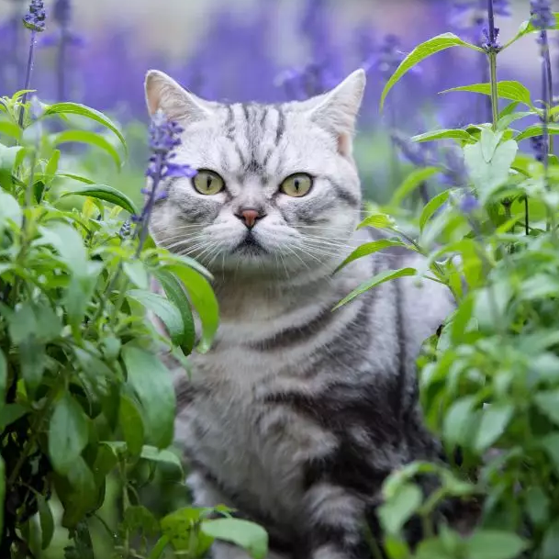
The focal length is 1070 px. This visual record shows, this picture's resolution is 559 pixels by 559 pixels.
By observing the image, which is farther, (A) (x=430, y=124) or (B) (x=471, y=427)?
(A) (x=430, y=124)

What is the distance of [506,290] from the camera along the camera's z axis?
188 centimetres

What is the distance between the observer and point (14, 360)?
6.96 ft

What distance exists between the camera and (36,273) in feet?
6.92

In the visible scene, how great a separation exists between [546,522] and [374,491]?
2.91 ft

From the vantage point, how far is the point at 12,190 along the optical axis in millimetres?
2276

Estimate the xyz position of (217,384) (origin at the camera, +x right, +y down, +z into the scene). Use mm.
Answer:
(-166, 278, 2852)

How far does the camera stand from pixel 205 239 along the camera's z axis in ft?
9.03

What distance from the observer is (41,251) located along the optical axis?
212 centimetres

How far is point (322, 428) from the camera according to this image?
8.92 ft

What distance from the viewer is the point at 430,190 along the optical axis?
4111 mm

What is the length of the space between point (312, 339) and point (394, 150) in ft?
4.91

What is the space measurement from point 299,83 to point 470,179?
6.94 ft

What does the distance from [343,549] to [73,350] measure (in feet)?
3.26

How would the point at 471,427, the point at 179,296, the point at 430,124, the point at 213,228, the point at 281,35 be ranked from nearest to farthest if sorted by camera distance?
the point at 471,427 < the point at 179,296 < the point at 213,228 < the point at 430,124 < the point at 281,35

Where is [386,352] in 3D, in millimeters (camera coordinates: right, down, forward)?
(282, 193, 2831)

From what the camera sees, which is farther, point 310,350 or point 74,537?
point 310,350

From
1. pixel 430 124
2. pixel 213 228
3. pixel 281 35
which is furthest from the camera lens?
pixel 281 35

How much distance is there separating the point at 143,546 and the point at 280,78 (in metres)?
1.75

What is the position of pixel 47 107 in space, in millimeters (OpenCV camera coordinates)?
(-485, -358, 2231)

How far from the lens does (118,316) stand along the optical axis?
219 centimetres

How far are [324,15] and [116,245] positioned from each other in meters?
3.43

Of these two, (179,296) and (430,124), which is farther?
(430,124)
